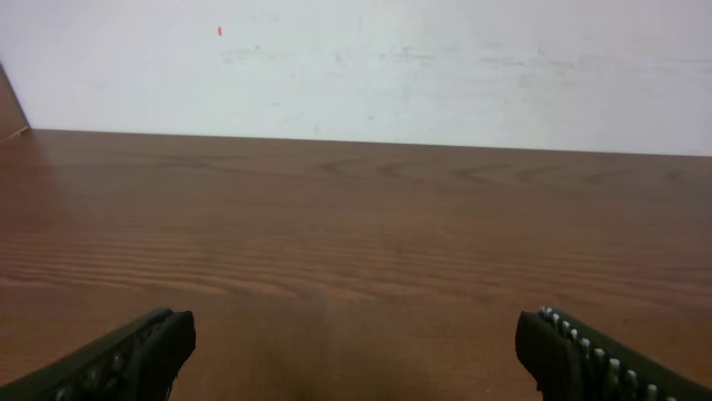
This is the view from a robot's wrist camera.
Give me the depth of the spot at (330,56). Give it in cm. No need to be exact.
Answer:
That's 53 centimetres.
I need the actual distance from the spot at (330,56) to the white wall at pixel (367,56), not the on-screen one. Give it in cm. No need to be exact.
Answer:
Around 5 centimetres, point to point.
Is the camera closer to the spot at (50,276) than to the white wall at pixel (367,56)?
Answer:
yes
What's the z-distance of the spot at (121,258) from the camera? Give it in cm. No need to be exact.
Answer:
Approximately 35 centimetres.
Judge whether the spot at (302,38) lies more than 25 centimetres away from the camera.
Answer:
yes
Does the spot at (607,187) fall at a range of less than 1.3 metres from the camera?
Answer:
yes
